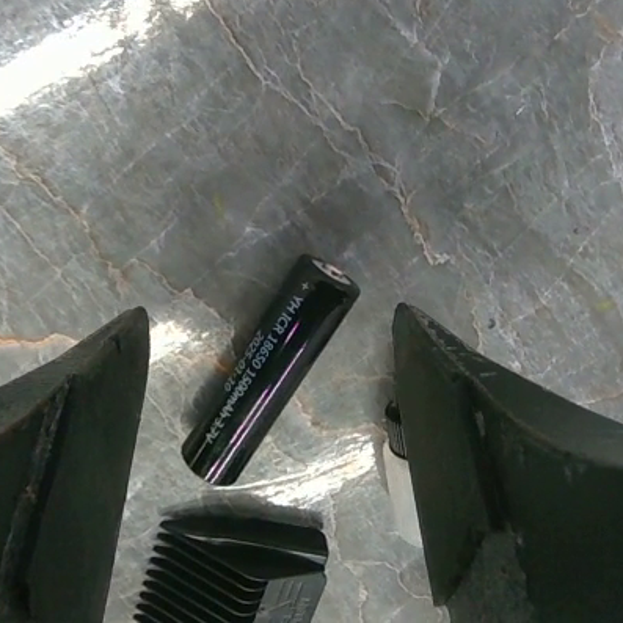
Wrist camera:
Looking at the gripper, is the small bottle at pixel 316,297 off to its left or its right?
Right.

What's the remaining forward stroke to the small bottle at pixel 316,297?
0.008 m.

